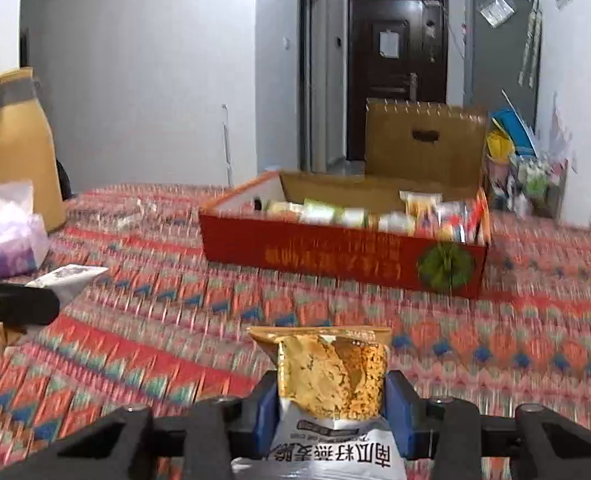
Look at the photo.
nearer item, the yellow jug at pixel (20, 142) vs the point at (134, 172) ... The yellow jug at pixel (20, 142)
the point at (32, 292) camera range ... 16.1 cm
measured depth of the open red snack box at pixel (344, 260) ... 43.5 cm
the point at (531, 14) z distance from camera ... 231.0 cm
range to the tissue pack at pixel (3, 244) ... 47.8 cm
the point at (189, 260) distance to camera ... 51.9 cm
